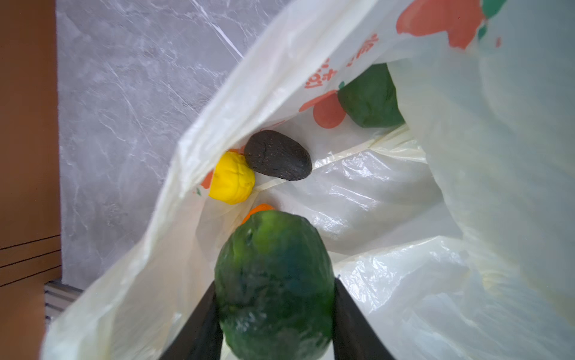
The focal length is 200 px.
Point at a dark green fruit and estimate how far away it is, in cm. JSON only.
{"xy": [274, 273], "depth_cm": 6.9}
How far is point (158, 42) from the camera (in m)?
0.356
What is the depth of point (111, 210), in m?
0.406
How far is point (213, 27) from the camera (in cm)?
32.1
